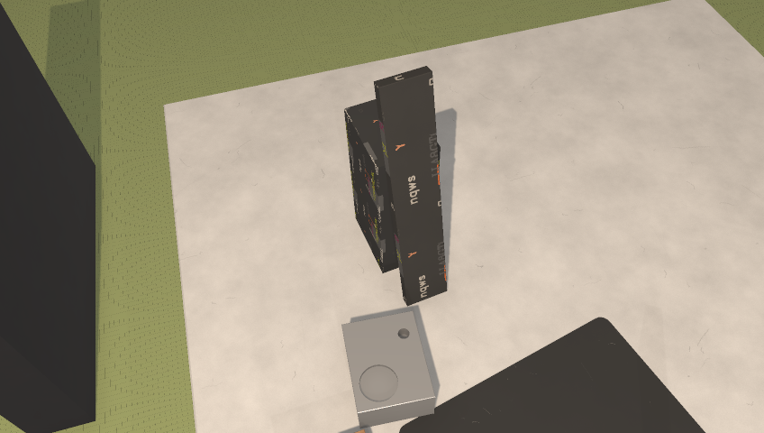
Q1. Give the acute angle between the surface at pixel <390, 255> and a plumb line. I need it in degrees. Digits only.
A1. 0

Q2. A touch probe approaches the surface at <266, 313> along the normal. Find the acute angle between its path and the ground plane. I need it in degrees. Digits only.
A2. 90

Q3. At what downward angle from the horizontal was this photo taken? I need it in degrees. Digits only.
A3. 52

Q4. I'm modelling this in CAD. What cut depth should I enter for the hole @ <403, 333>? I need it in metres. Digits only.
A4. 0.012

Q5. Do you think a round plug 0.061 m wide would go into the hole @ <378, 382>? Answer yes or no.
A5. no

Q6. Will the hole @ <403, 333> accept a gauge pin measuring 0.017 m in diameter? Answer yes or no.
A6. no

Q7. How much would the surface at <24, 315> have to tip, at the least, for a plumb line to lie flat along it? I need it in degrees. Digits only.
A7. 0

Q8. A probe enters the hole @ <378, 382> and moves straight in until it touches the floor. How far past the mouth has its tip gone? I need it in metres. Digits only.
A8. 0.003

